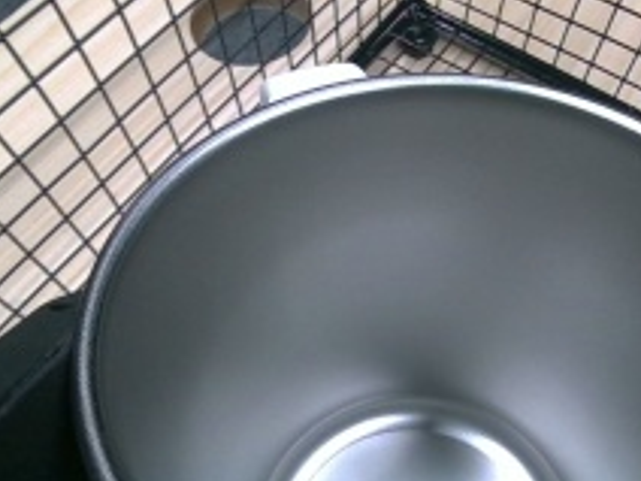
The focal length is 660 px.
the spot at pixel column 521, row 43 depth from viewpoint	27 centimetres.
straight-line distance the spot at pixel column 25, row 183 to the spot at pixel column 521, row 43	20 centimetres.
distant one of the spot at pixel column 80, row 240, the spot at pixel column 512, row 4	The spot at pixel column 512, row 4.
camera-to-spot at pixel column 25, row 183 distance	25 centimetres.
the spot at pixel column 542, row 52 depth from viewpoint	26 centimetres.
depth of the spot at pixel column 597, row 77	25 centimetres.
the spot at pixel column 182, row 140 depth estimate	26 centimetres.
